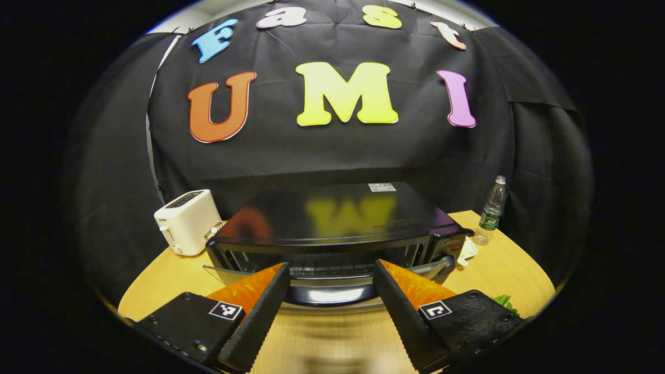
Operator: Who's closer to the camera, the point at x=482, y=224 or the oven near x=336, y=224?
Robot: the oven near x=336, y=224
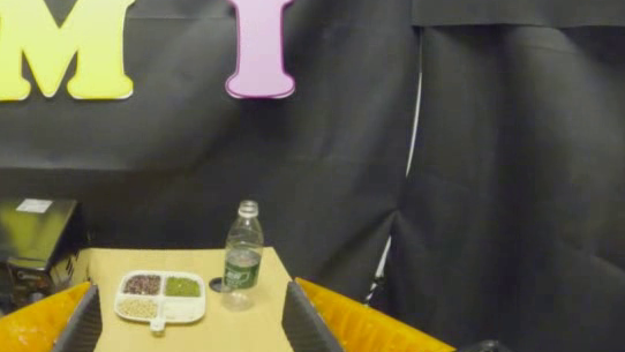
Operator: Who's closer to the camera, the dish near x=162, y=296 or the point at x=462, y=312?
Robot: the dish near x=162, y=296
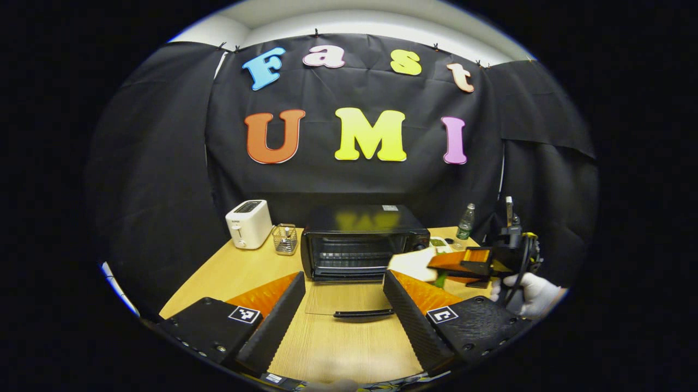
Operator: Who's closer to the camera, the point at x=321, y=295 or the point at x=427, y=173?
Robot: the point at x=321, y=295
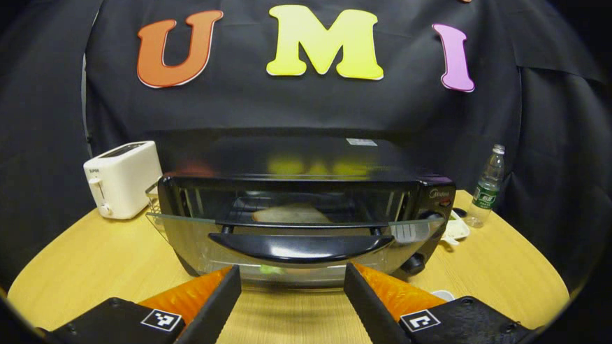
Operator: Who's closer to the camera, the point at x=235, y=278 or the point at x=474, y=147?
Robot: the point at x=235, y=278
